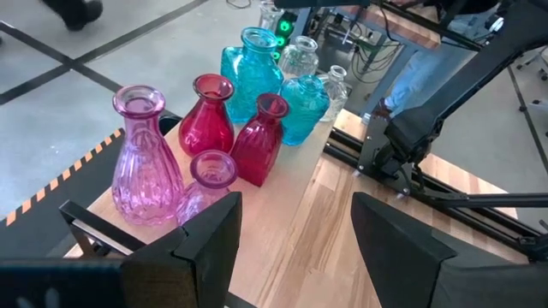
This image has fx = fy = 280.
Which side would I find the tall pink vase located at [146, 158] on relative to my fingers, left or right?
Left
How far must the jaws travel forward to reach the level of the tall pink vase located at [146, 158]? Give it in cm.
12.1 cm
